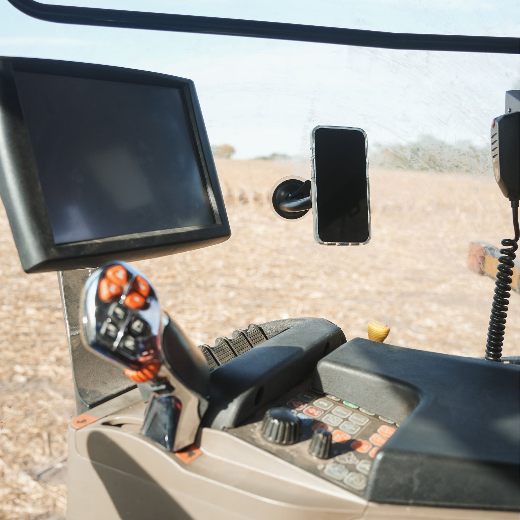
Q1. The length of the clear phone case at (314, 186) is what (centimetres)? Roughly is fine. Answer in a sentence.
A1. End to end, the clear phone case at (314, 186) spans about 15 centimetres.

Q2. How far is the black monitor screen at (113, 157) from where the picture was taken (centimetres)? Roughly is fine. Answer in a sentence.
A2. The distance from the camera to the black monitor screen at (113, 157) is 91 centimetres.

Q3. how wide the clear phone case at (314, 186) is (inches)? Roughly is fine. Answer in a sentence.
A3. The clear phone case at (314, 186) has a width of 3 inches.

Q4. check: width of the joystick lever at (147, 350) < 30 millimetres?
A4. No.

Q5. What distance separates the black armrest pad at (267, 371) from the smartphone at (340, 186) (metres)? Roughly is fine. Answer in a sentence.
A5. Taking depth into account, the black armrest pad at (267, 371) and the smartphone at (340, 186) are 0.26 metres apart.

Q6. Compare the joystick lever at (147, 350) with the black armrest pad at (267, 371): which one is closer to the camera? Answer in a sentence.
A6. Of the joystick lever at (147, 350) and the black armrest pad at (267, 371), the shallower in depth is the joystick lever.

